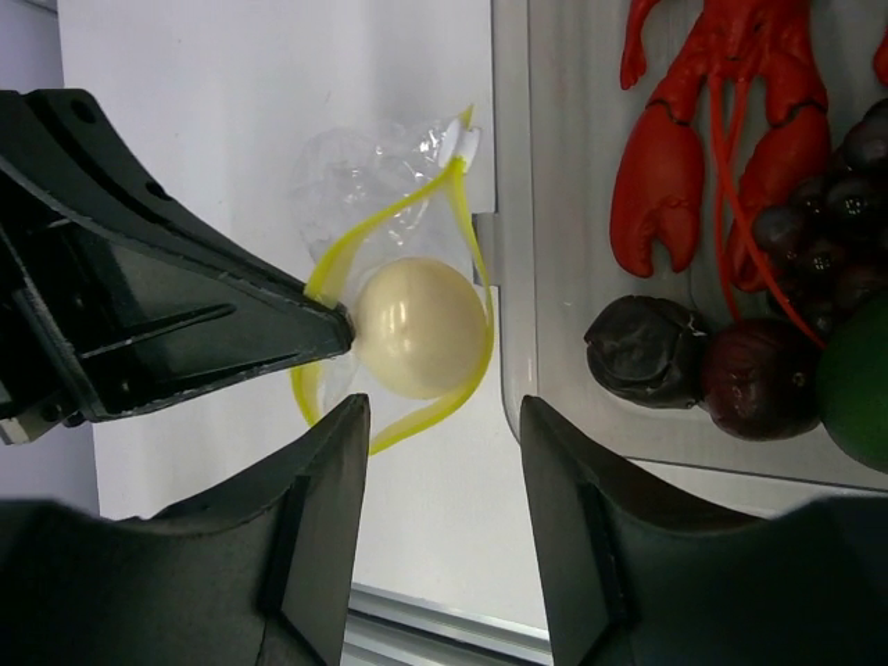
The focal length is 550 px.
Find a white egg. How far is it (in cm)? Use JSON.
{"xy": [418, 312], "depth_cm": 17.0}
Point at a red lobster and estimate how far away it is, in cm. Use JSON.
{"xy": [741, 40], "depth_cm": 22.8}
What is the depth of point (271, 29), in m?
0.461
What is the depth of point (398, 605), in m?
0.413
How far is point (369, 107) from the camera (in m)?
0.404
